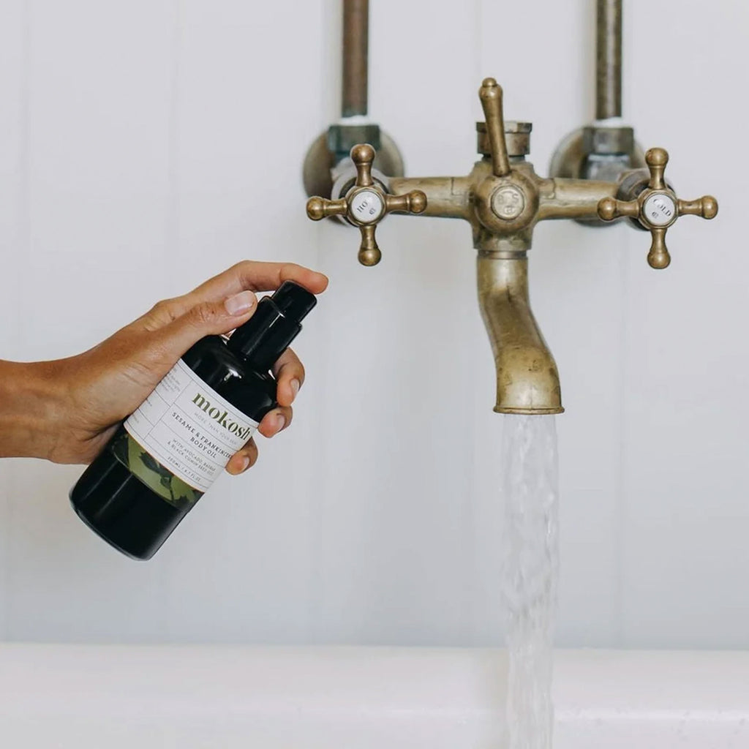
Pixel (455, 437) sits 104 cm from the camera.
The estimated depth of the black pump cap seen at (273, 325) from the camera is 83 cm.
In camera coordinates, the dark glass bottle seen at (187, 429) has a depth of 81 cm.
The faucet spout seen at (516, 338) lies at roughly 83 cm from the camera.
Measured from the camera, the closer of the white label seen at (190, 428) and pixel (569, 572) is the white label seen at (190, 428).
Going straight from the faucet spout seen at (516, 338) to the black pump cap seen at (273, 325) covers 12 cm.
Pixel (514, 294) is at a depth of 88 cm.
The camera sees the brass faucet seen at (510, 234) at a depth of 88 cm.
